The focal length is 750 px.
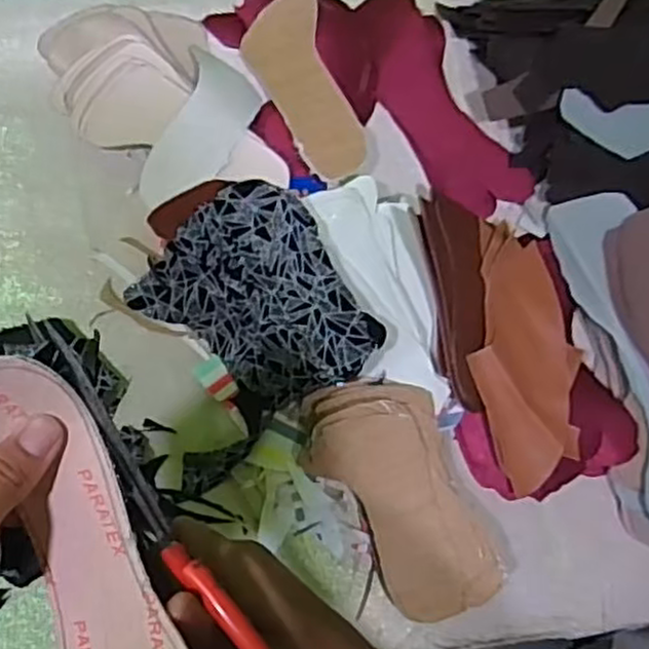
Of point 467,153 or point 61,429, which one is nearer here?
point 61,429

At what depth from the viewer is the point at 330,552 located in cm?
58.3

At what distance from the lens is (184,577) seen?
0.290 meters

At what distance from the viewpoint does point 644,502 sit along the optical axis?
637 mm

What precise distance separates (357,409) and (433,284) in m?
0.123

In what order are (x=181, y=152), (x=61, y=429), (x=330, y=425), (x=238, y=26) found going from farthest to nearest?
(x=238, y=26) → (x=181, y=152) → (x=330, y=425) → (x=61, y=429)

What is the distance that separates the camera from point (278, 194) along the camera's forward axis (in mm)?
602

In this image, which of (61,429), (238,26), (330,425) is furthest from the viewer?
(238,26)

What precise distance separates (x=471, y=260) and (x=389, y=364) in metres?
0.118

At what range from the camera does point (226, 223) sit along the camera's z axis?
584 mm

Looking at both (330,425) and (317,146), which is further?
(317,146)

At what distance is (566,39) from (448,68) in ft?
0.327

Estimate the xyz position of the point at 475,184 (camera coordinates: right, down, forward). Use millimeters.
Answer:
(126, -117, 690)

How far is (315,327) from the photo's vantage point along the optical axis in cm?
57.0

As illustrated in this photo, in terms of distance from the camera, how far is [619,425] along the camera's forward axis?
2.135ft

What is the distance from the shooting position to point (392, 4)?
72.4 centimetres

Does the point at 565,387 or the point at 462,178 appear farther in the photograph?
the point at 462,178

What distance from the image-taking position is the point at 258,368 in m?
0.596

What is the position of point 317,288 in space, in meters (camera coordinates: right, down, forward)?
(-0.008, -0.025, 0.578)

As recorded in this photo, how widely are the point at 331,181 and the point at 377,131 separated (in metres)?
0.066

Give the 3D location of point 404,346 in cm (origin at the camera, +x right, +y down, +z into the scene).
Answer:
(5.9, 2.0, 60.2)

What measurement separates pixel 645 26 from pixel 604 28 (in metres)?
0.036

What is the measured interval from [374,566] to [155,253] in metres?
0.307
